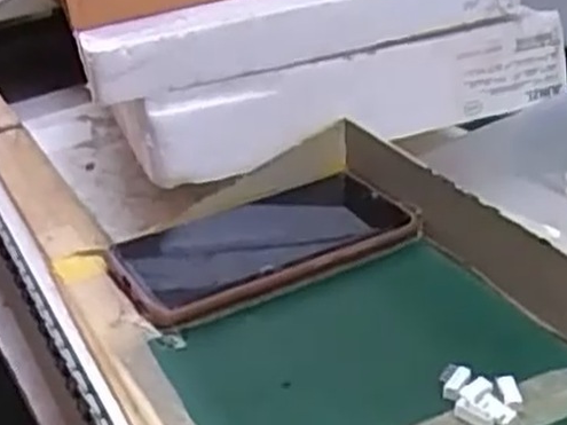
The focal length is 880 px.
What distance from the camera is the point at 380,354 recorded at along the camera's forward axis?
416mm

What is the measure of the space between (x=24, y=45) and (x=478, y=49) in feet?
2.402

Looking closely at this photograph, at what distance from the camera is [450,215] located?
0.481 metres

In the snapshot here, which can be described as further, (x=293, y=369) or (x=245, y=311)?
(x=245, y=311)

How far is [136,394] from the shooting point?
0.397 metres

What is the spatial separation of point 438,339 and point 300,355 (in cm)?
6.4

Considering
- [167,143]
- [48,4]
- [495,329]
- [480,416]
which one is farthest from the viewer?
[48,4]

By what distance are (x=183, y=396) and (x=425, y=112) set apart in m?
0.273

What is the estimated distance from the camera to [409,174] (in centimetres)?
49.9

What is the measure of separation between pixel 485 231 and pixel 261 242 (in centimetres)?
18.3

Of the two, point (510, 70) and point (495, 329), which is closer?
point (495, 329)

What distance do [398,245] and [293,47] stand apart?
140 mm

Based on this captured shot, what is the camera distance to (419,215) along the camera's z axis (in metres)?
0.504

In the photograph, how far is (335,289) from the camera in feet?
1.564

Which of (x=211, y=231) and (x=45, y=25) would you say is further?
(x=45, y=25)

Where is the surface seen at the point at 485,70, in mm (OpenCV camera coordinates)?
(132, -94, 585)

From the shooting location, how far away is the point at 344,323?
1.451 feet

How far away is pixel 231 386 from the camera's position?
40.3 cm

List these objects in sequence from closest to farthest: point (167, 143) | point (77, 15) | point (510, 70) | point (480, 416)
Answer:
point (480, 416) → point (167, 143) → point (510, 70) → point (77, 15)

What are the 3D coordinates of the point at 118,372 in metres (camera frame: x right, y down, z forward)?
(-0.078, 0.075, 0.413)

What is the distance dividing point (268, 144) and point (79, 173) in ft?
0.832

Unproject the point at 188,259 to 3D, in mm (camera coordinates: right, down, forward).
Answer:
(-65, 31, 593)

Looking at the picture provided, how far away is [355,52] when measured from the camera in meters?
0.559
